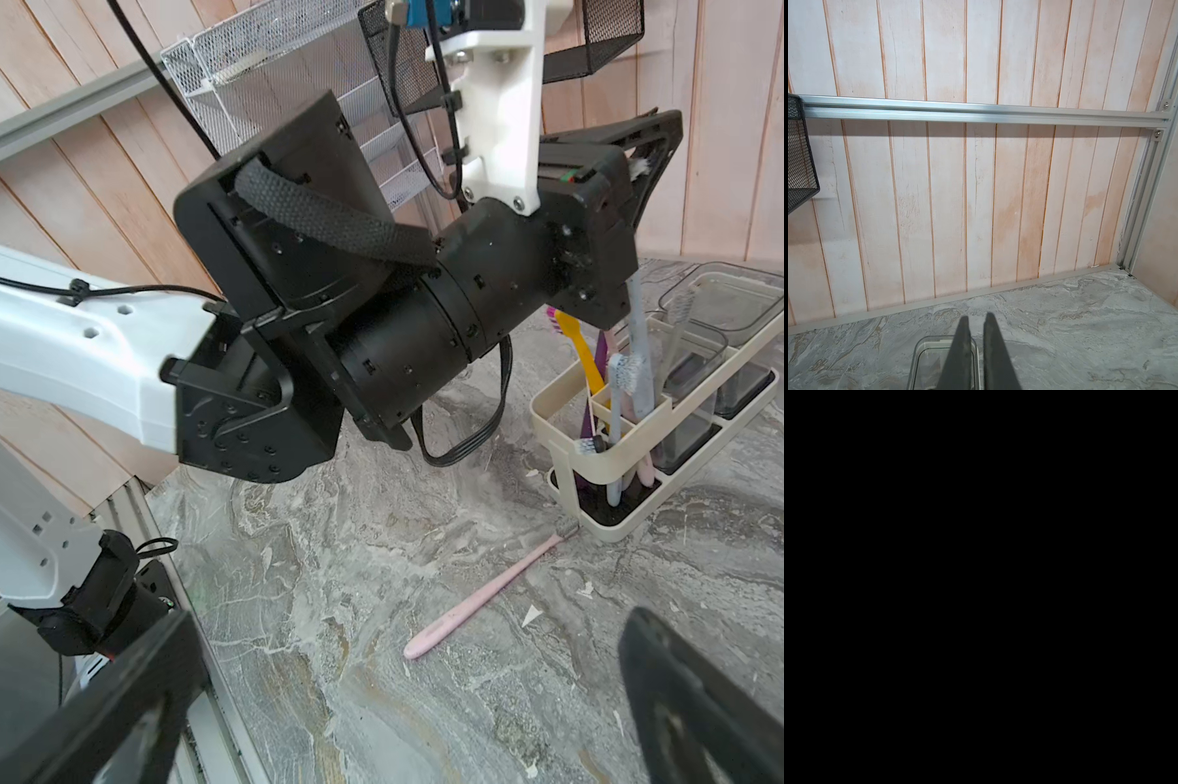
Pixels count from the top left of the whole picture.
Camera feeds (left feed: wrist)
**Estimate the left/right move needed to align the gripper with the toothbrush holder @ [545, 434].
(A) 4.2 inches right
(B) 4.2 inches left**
A

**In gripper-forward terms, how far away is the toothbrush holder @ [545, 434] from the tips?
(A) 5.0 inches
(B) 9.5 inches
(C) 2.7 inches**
B

